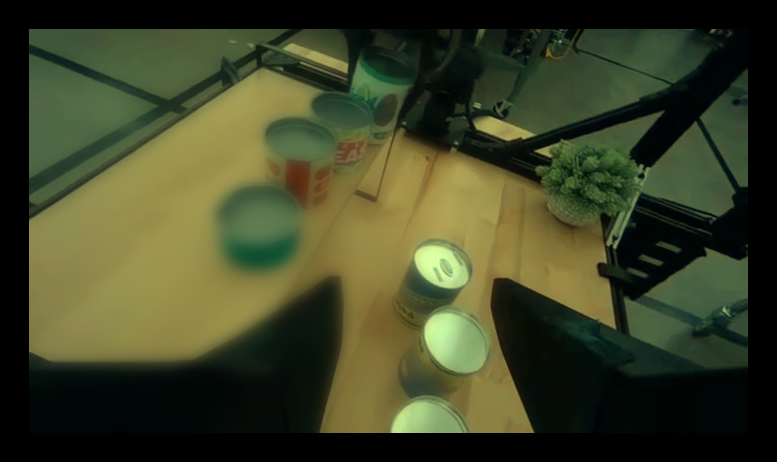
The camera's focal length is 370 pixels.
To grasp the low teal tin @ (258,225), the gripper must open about 0.060 metres.
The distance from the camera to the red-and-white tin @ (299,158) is 0.300 metres.
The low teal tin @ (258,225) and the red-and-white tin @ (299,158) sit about 0.065 metres from each other.
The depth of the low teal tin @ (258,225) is 0.280 metres.
